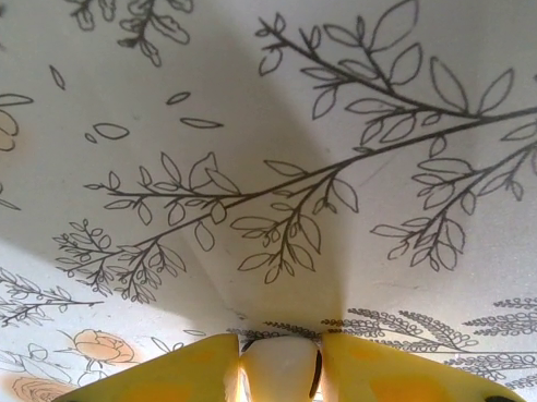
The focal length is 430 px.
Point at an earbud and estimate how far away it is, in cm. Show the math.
Position in the image: (281, 365)
Edges: (248, 394), (314, 394)
Size in the image = 314 - 248 = 66 px
True size ≈ 1.4 cm
Distance = focal length × true size / size in the image = 430 × 1.4 / 66 = 9.1 cm
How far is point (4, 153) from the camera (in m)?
0.07
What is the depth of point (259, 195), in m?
0.07
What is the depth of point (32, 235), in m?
0.08
